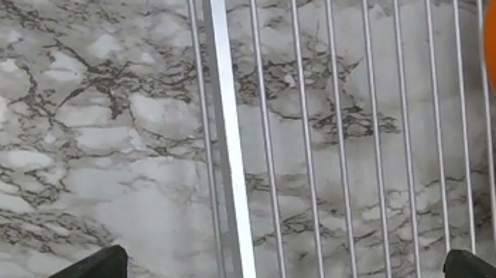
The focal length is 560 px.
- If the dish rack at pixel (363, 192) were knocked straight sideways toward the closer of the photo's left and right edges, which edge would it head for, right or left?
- Right.
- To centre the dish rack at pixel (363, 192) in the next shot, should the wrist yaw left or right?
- Right.
